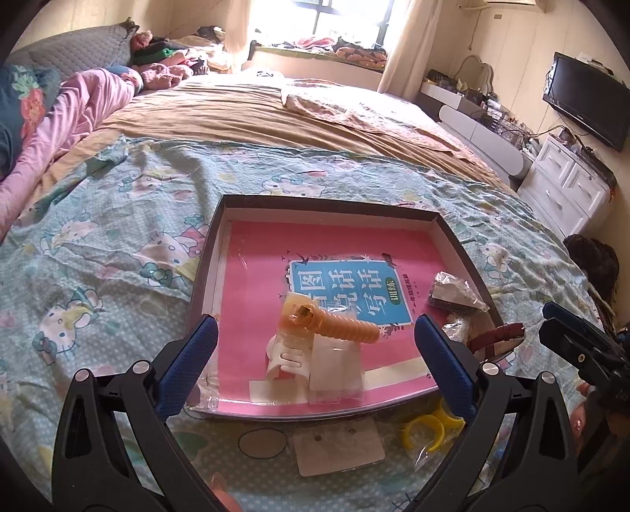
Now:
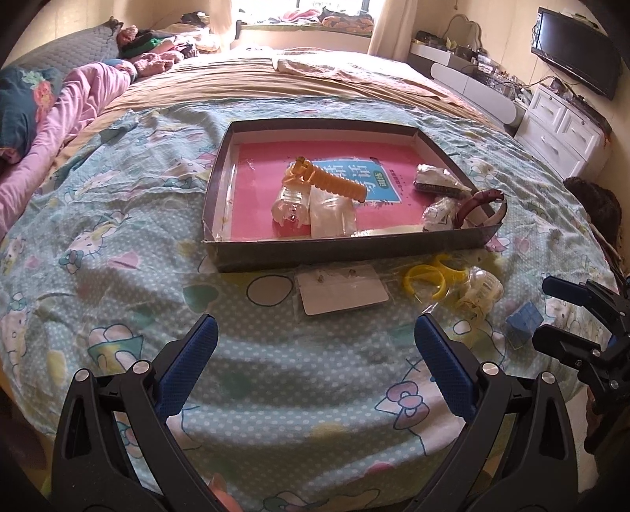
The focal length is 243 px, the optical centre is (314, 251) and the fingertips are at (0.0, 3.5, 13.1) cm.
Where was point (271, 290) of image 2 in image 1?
[264, 444]
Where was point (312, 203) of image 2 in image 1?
[314, 347]
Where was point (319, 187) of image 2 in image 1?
[325, 335]
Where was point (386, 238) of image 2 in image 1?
[390, 404]
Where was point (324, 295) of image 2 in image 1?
[320, 457]
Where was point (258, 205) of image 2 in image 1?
[249, 328]
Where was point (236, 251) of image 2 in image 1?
[228, 416]
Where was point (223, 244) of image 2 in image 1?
[212, 412]
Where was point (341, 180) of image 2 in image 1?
[351, 326]
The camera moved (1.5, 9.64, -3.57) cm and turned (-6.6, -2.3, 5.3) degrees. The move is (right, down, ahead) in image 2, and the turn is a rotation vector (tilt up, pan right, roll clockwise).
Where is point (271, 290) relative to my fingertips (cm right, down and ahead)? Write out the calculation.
In image 1: (264, 444)
Lens distortion: too large to triangulate
Depth by eye ≈ 18.3 cm
Right of the camera = (x - centre x) * depth / focal length = (271 - 314) * 18.3 / 243 = -3.2 cm
Down from the camera = (y - centre y) * depth / focal length = (290 - 251) * 18.3 / 243 = 2.9 cm
Offset = (right, down, depth) - fingertips = (-3.2, 2.9, 18.3) - (0.0, 3.5, 13.1) = (-3.2, -0.6, 5.2) cm
Between the fingers? no
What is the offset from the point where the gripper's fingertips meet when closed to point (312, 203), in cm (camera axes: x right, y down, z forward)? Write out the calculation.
In image 1: (314, 347)
Lens distortion: small
Corrected for the turn = (314, 347) rotated by (6.6, 2.3, -5.3) degrees = (331, 315)
Shift in y = 315 - 203 = 112 px
Pixels from centre = 315 - 251 = 64 px
Depth = (focal length * move down - pixels from centre * move ahead) / shift = (243 * 9.64 - 64 * (-3.57)) / 112 = (2342.52 - (-228.48)) / 112 = 2571 / 112 = 23.0 cm
Right of the camera = (x - centre x) * depth / focal length = (312 - 314) * 23.0 / 243 = -0.2 cm
Down from the camera = (y - centre y) * depth / focal length = (203 - 251) * 23.0 / 243 = -4.5 cm
Offset = (right, down, depth) - fingertips = (-0.2, -4.5, 23.0) - (0.0, 3.5, 13.1) = (-0.2, -8.0, 9.9) cm
Between the fingers? no
